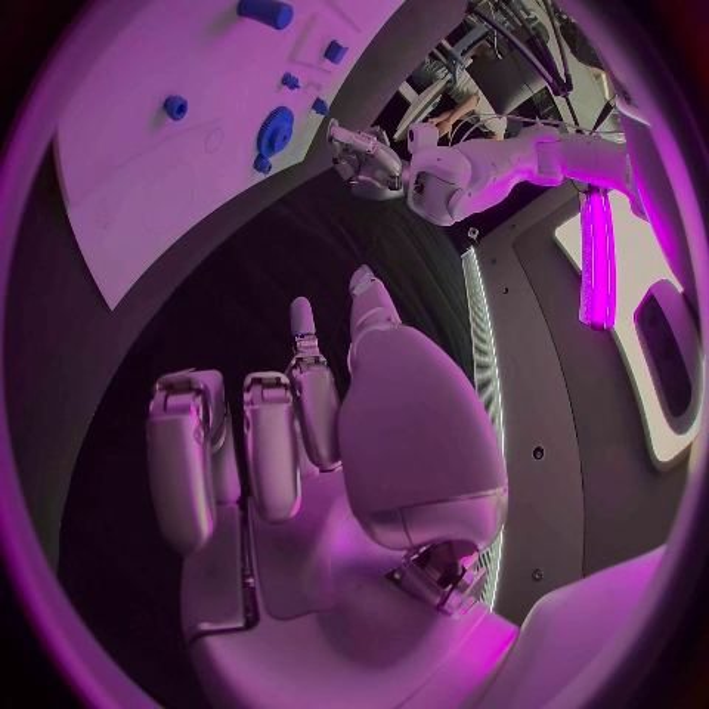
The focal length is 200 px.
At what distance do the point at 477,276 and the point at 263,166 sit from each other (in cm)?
273.8

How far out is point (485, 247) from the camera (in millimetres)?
2343

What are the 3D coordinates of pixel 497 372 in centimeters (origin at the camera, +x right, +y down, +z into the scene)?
(122.7, 12.4, 138.9)

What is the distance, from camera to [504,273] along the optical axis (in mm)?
1806

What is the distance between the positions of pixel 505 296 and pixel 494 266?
1.830ft

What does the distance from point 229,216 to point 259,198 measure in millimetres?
78

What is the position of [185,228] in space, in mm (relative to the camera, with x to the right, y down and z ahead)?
(-191, -117, 167)

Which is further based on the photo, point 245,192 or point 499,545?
point 499,545

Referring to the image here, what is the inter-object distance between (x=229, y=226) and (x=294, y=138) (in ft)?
0.53

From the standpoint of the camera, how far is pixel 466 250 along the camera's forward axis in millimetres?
2736

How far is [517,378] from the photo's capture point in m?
1.21

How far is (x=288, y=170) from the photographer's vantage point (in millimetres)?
332

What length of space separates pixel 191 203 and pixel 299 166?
0.29m

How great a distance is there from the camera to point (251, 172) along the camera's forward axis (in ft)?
0.72

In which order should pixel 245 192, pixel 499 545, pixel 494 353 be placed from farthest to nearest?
pixel 494 353 → pixel 499 545 → pixel 245 192

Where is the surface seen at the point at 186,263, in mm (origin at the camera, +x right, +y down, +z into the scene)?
(-233, -104, 218)

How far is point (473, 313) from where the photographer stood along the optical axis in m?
1.96

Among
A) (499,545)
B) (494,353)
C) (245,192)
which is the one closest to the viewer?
(245,192)

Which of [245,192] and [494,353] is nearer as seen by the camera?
[245,192]

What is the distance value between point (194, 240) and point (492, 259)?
9.648 ft

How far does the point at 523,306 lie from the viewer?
141.7 centimetres

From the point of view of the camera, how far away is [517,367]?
1.25m
